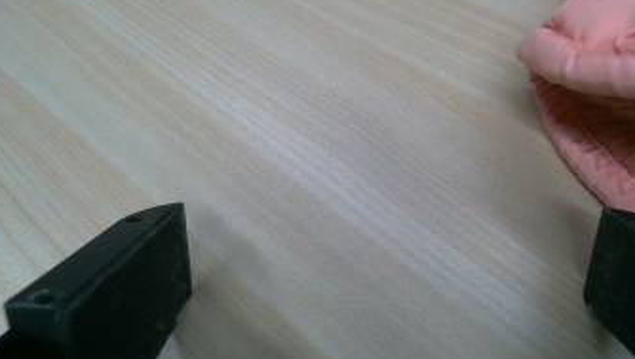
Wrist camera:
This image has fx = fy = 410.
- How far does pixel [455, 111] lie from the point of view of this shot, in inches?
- About 4.7 inches
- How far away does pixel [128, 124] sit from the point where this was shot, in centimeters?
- About 12.3 centimeters
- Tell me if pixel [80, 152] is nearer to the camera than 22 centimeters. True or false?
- True
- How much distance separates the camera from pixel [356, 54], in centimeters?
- About 13.1 centimeters
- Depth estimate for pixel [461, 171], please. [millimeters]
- About 109 millimeters
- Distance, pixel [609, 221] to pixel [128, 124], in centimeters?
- About 12.2 centimeters
